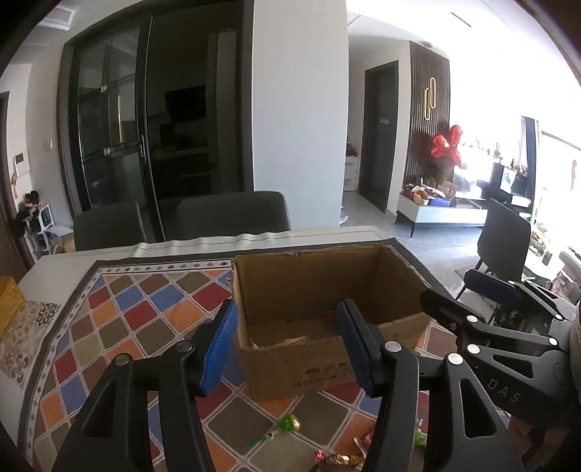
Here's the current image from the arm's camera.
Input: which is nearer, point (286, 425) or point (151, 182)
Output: Point (286, 425) is closest.
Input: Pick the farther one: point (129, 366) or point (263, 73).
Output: point (263, 73)
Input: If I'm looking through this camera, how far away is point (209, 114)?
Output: Maybe 1.276 metres.
